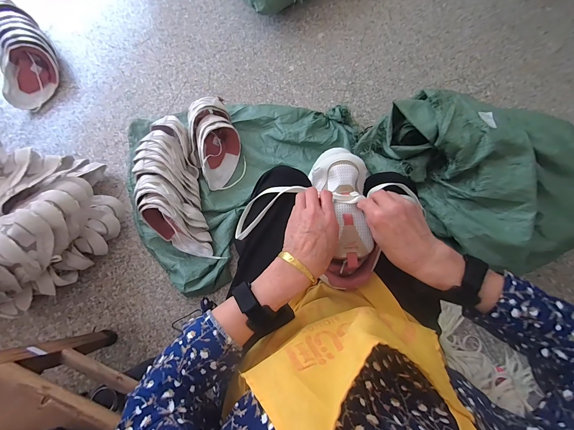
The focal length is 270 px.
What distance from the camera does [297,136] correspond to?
1003mm

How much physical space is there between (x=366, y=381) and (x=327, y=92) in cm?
109.1

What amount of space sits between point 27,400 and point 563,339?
71.7cm

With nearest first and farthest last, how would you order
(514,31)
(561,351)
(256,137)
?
1. (561,351)
2. (256,137)
3. (514,31)

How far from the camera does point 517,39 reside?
3.701 ft

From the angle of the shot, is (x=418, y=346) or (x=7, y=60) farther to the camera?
(x=7, y=60)

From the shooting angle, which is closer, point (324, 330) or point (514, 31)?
point (324, 330)

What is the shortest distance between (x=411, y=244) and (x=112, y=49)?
1467 millimetres

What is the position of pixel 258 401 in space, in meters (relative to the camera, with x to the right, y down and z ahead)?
(-0.029, 0.191, 0.280)

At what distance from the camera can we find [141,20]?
1251 millimetres

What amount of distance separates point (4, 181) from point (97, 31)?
910mm

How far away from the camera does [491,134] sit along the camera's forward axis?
2.408 feet

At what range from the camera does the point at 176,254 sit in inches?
35.04

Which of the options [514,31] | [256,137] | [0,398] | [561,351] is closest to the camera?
[561,351]

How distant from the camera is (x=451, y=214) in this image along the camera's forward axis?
81.9 centimetres

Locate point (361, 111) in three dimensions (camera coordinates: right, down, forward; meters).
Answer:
(0.300, -0.415, 1.098)

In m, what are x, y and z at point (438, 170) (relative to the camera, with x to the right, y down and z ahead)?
(0.492, -0.145, 0.887)

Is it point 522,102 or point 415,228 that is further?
point 522,102

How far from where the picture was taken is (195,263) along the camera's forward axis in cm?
85.8

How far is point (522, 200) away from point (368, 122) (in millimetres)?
564

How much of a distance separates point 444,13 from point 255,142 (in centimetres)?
110.9

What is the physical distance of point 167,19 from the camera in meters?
1.249

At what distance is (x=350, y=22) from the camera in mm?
1267
